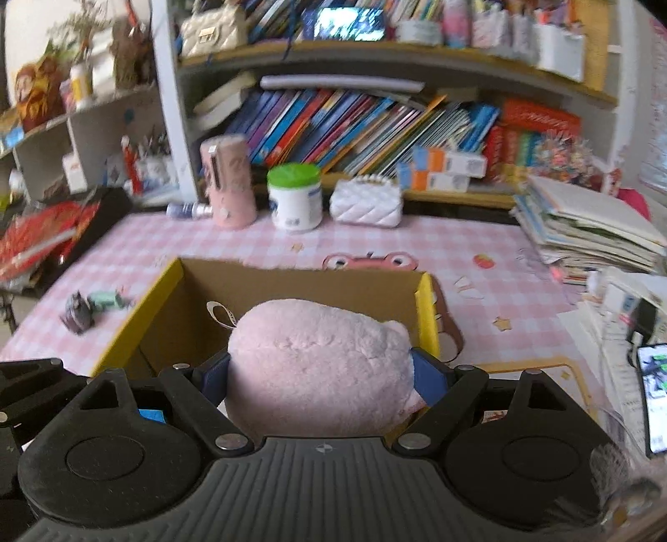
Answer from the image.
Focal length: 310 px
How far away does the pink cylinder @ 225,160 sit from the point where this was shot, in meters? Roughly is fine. The pink cylinder @ 225,160 sits 0.48 meters from the camera.
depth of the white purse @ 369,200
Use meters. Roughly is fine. From where the picture was taken, the white purse @ 369,200 is about 0.51 meters away.
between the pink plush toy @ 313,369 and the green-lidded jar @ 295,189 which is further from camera Comparing the green-lidded jar @ 295,189 and the pink plush toy @ 313,369, the more distant object is the green-lidded jar.
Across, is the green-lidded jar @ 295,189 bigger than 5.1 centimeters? yep
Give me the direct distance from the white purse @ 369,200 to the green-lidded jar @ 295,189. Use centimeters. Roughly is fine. The white purse @ 369,200 and the green-lidded jar @ 295,189 are 13 centimeters apart.
